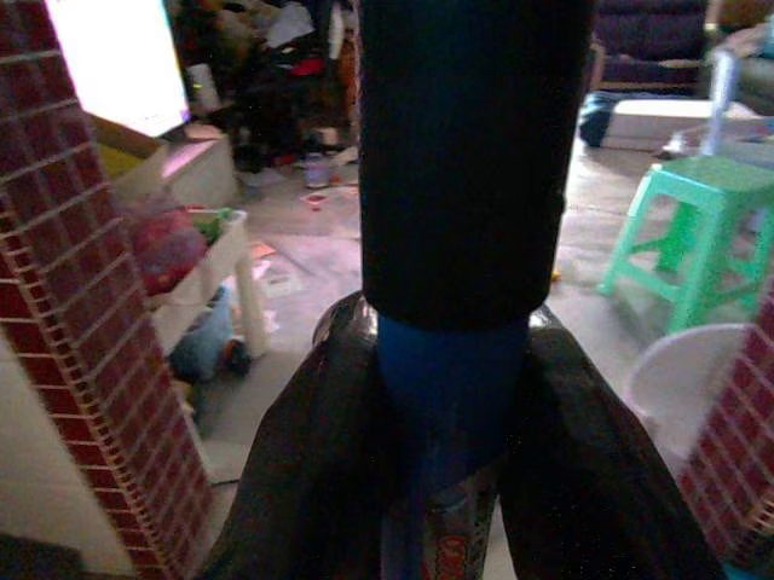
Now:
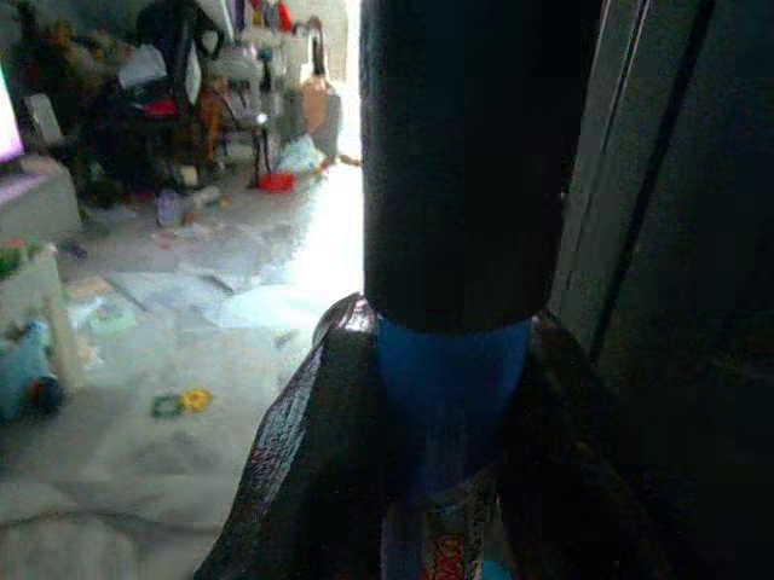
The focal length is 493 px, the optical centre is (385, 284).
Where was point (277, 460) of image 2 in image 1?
on the gripper
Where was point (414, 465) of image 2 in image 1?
on the gripper
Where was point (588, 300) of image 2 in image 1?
out of view
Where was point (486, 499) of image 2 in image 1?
on the gripper
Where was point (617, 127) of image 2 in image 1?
out of view
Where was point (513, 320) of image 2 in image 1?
on the gripper
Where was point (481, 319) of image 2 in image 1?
on the gripper
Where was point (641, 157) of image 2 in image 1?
out of view
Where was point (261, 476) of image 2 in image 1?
on the gripper
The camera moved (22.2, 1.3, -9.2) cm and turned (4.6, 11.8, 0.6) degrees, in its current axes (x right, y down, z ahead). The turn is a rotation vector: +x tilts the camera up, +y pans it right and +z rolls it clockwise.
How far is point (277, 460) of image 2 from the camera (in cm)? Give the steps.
Same point in image 1: it moves with the camera, so can't triangulate
Estimated depth ≈ 5.9 cm
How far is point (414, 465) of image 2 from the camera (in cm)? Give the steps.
Same point in image 1: it moves with the camera, so can't triangulate
Estimated depth ≈ 7.0 cm
